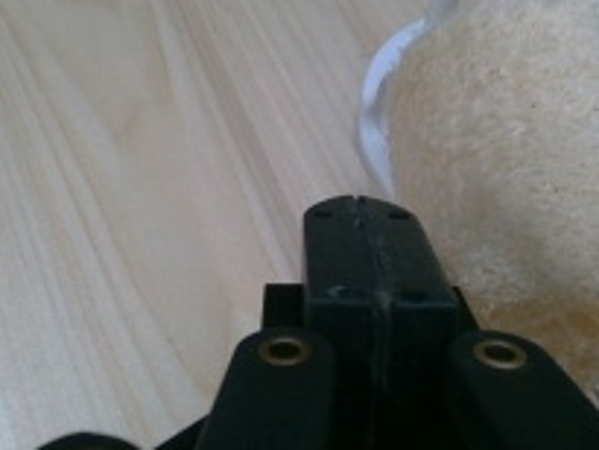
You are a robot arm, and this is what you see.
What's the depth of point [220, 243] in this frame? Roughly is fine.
18 cm.

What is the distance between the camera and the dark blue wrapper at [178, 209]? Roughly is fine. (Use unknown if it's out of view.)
unknown

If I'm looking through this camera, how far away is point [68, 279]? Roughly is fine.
17 cm.

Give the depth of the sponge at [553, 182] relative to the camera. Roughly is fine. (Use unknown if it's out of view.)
12 cm.

